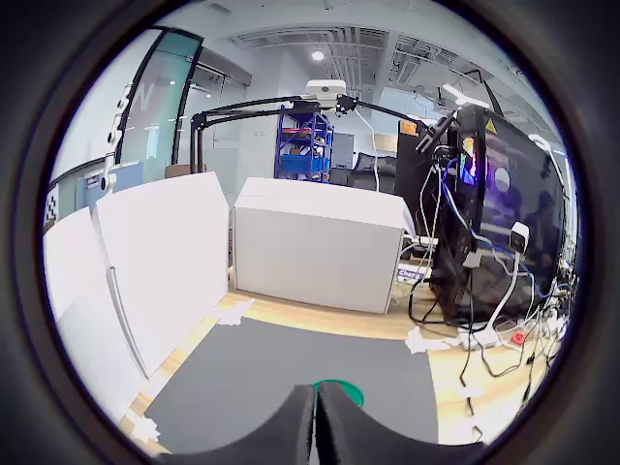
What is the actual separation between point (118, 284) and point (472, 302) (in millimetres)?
617

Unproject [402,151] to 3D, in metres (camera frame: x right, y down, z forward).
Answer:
(0.246, -0.244, 0.684)

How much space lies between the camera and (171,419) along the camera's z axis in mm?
204

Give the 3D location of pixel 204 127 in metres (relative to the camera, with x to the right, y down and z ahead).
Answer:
(-0.251, -0.263, 0.535)

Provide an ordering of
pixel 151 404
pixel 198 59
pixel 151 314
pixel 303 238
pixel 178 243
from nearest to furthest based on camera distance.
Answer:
pixel 151 404 < pixel 151 314 < pixel 178 243 < pixel 303 238 < pixel 198 59

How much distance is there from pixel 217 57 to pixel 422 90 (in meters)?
4.145

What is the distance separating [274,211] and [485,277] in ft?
1.537

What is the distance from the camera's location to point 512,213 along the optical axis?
1.332ft

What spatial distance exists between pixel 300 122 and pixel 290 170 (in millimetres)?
849

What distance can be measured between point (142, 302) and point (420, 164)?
0.633 meters

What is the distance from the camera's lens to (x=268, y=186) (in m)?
0.562

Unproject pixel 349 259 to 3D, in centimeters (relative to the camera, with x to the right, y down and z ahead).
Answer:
(6.9, 3.6, 53.1)

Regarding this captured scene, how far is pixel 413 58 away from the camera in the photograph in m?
2.945

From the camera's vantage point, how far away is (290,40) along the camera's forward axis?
295.2cm

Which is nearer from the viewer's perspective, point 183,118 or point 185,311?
point 185,311

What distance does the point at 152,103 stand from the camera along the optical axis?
1740mm

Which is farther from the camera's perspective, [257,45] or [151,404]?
[257,45]

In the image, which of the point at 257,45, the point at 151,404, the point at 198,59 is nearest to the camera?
the point at 151,404

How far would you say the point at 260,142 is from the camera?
13.675 ft

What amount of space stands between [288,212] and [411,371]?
1.224 ft

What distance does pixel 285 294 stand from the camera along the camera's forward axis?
588 mm

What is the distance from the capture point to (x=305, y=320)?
1.703 ft

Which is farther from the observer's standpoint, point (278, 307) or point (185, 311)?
point (278, 307)
